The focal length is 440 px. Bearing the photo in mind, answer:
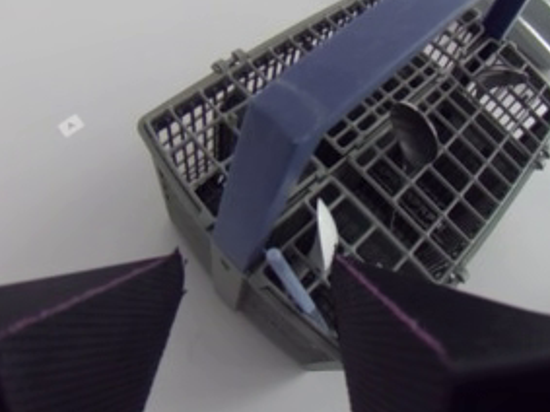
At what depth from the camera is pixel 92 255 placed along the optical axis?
0.926 feet

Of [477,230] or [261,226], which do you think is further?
[477,230]

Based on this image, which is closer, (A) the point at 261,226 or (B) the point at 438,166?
(A) the point at 261,226

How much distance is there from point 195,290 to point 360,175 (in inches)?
5.71

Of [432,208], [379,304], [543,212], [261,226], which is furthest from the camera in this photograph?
[543,212]

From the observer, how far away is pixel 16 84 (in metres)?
0.323

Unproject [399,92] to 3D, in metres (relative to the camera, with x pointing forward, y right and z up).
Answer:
(0.218, 0.065, 0.058)

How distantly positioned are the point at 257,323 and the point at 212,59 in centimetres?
22.0

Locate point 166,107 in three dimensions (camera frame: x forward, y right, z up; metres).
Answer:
(0.193, -0.050, 0.044)

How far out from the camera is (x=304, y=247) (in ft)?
0.594

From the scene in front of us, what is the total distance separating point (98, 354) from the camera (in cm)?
6.9

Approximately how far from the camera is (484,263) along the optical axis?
0.316 metres

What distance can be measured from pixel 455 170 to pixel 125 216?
21.5 cm

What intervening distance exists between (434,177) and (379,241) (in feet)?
0.143

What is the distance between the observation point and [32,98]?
32.0 cm

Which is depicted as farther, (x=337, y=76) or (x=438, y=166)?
(x=438, y=166)

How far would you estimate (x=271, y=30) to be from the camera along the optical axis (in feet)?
1.239

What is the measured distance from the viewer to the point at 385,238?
7.22 inches

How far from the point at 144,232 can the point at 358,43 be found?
22.9 cm

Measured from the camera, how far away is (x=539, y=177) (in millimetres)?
354

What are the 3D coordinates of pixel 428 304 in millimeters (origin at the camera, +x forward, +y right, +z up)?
(68, 25, -17)

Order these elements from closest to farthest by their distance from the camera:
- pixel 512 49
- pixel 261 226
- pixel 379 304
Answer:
pixel 379 304
pixel 261 226
pixel 512 49

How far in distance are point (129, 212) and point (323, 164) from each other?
0.516 ft
